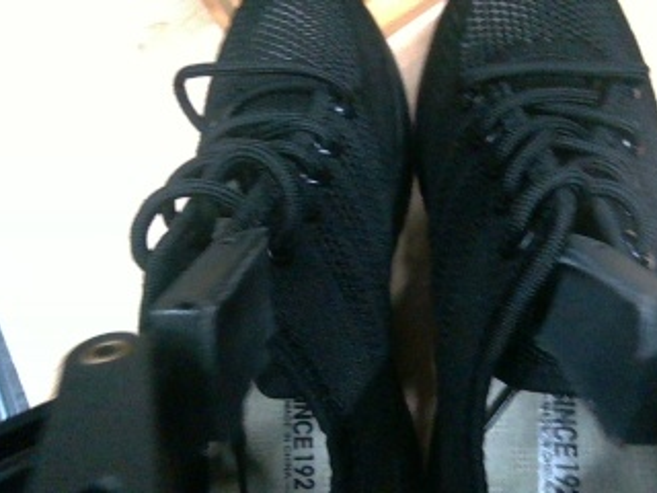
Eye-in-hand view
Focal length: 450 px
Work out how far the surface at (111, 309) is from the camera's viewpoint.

Roughly 24.4 cm.

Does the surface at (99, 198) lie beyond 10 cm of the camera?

Yes.

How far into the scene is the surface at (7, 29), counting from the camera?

Roughly 31.4 cm.

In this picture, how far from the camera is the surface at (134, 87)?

Roughly 27.7 cm.

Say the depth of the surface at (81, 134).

Roughly 27.9 cm.

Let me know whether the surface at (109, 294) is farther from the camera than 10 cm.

Yes.

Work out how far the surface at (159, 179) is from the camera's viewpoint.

Roughly 25.7 cm.

